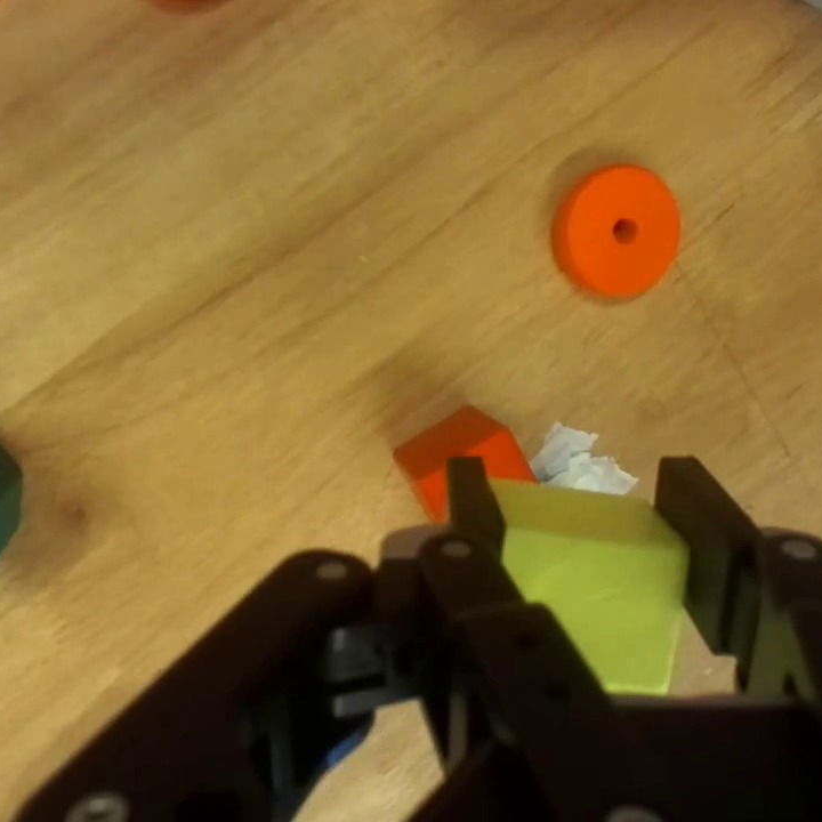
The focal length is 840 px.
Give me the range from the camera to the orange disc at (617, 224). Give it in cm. 24.4 cm
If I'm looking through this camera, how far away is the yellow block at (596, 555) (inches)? 5.8 in
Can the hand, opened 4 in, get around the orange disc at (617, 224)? Yes
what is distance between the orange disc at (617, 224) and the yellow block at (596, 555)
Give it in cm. 12.8 cm
